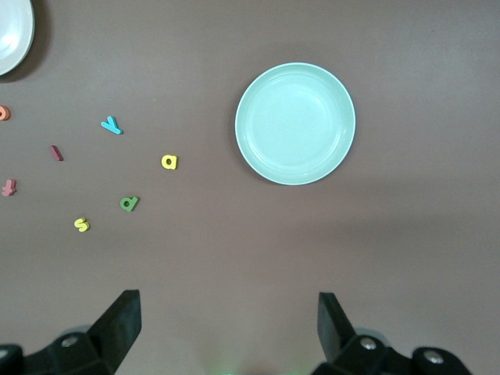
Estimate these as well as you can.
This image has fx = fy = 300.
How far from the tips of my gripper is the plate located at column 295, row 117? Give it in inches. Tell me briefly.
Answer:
Close to 15.9 in.
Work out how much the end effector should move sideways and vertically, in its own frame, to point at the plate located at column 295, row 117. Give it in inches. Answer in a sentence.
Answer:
Shift 3.5 in right and 5.5 in up.
